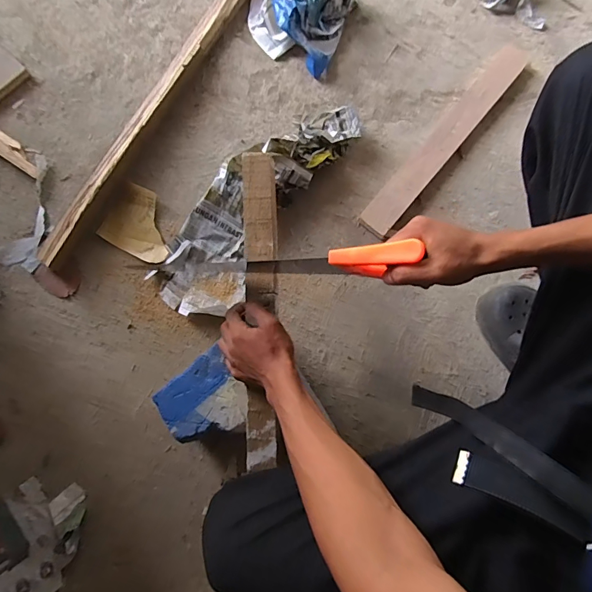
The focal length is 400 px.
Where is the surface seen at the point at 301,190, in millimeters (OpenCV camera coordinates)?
(10, -188, 713)

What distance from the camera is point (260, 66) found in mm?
782

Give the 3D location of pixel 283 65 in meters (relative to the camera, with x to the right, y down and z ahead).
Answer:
(-0.025, -0.453, 0.783)

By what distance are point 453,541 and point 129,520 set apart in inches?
19.64

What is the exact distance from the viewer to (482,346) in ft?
2.24

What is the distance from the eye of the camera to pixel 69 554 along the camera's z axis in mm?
606

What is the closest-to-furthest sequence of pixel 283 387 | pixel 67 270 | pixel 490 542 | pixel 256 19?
pixel 490 542 → pixel 283 387 → pixel 67 270 → pixel 256 19

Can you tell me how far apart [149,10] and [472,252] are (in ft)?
2.69

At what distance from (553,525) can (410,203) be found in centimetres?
53.3

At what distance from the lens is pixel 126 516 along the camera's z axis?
2.046 ft

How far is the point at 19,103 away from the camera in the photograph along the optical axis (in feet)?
2.48

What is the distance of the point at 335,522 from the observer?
12.64 inches

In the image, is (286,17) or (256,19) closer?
(286,17)

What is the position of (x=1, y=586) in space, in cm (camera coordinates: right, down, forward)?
(-44.5, 43.9, 60.4)

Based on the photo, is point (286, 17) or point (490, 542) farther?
point (286, 17)

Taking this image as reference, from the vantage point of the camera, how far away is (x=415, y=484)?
15.61 inches

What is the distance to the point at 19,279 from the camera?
70.0 cm

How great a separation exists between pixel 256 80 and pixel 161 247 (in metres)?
0.38

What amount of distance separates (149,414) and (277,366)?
30.0cm

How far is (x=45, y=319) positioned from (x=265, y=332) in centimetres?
43.7

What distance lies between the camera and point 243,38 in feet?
2.59

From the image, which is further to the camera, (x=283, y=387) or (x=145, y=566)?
(x=145, y=566)

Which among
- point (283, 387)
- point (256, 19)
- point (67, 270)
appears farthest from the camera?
point (256, 19)
